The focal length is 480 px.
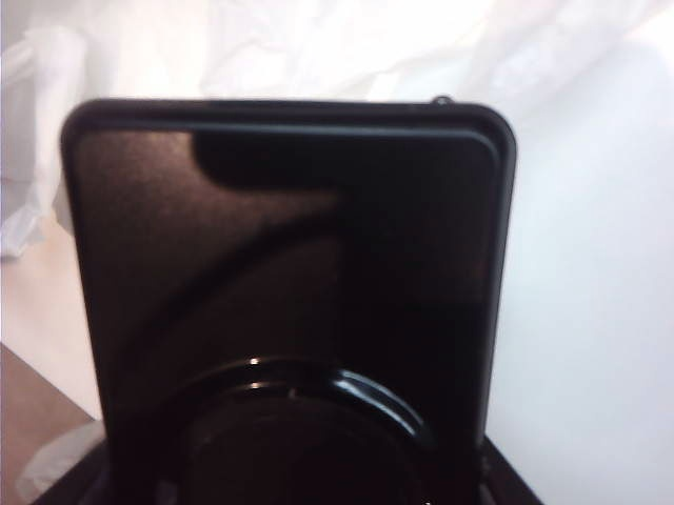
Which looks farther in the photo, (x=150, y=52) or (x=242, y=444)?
(x=150, y=52)

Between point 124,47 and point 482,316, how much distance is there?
173mm

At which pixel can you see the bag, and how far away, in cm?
[317,43], 16.5 cm

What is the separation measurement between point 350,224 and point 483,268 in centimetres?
2.1

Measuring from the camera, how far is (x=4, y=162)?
0.662 ft

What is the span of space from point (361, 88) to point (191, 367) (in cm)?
11.6

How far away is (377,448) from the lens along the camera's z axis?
77 millimetres

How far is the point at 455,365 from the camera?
76mm

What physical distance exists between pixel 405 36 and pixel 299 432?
12.8 centimetres

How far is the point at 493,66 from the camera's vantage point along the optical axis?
0.489ft

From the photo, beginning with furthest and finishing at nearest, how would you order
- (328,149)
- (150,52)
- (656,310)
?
(150,52), (656,310), (328,149)

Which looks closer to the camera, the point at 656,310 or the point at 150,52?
the point at 656,310

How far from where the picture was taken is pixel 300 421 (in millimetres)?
76

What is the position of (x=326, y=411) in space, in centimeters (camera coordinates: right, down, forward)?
(-0.3, 2.5, 7.6)

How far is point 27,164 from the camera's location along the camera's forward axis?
197 mm

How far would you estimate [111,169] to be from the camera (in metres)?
0.070

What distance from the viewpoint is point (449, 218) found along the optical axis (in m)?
0.070

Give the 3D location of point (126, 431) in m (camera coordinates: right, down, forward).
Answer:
(-0.036, 0.030, 0.081)
